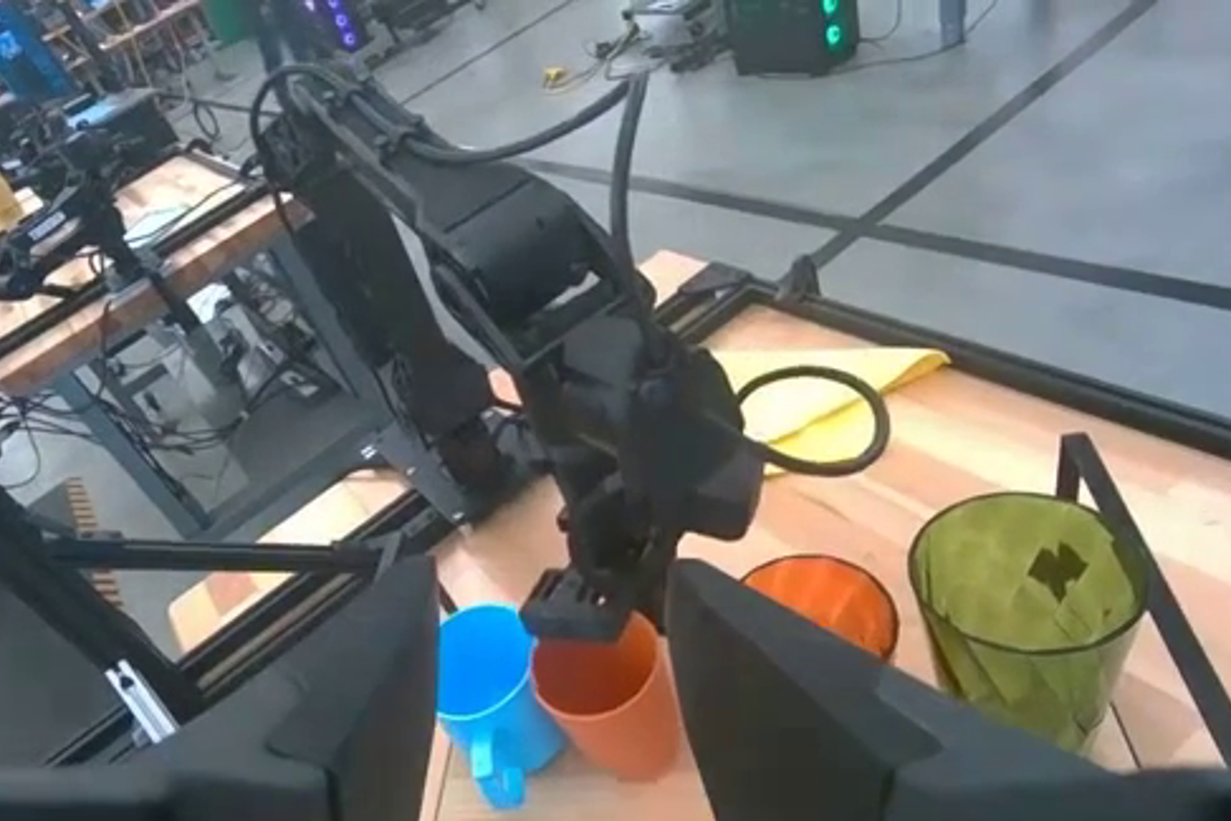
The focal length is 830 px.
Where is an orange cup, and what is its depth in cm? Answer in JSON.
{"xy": [817, 584], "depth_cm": 46.0}
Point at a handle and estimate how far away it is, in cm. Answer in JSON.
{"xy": [499, 774], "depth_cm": 51.4}
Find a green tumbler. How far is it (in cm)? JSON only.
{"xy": [1027, 572], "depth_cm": 39.4}
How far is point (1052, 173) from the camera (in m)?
2.401
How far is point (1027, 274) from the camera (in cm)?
212.6
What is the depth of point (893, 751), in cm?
6.2
